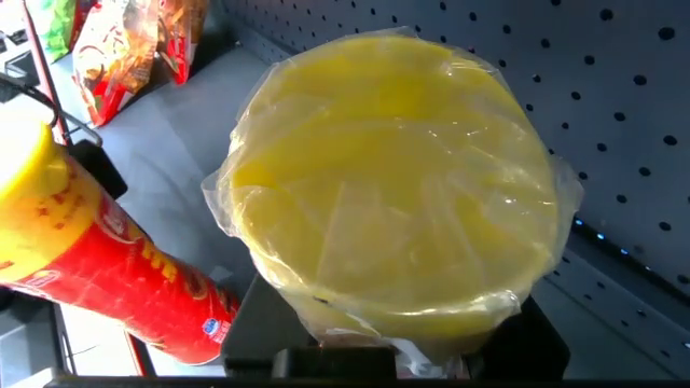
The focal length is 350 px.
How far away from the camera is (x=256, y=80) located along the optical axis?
1.693ft

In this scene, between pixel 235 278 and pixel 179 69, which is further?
pixel 179 69

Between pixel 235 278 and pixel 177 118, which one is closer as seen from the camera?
pixel 235 278

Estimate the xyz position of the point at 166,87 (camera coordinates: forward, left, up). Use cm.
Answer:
(54.6, 27.5, 16.4)

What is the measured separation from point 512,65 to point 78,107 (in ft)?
2.00

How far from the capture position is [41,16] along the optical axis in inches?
24.68

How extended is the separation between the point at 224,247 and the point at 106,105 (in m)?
0.33

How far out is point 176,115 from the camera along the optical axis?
49.8 centimetres

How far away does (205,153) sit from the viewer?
439 millimetres

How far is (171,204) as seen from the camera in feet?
1.30

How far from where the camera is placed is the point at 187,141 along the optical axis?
1.506 feet

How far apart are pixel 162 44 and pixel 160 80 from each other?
0.186 feet

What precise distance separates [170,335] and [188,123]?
32.1 centimetres

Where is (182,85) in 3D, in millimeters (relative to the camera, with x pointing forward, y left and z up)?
(542, 248, 166)

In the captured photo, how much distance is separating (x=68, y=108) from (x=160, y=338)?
19.23 inches

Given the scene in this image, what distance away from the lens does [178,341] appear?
0.828 feet

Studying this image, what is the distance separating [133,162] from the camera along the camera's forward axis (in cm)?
44.8

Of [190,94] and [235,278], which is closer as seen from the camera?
[235,278]

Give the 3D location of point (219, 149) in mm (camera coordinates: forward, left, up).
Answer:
(440, 155, 55)

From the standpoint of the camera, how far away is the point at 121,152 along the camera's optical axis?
462 mm

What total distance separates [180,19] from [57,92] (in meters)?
0.26
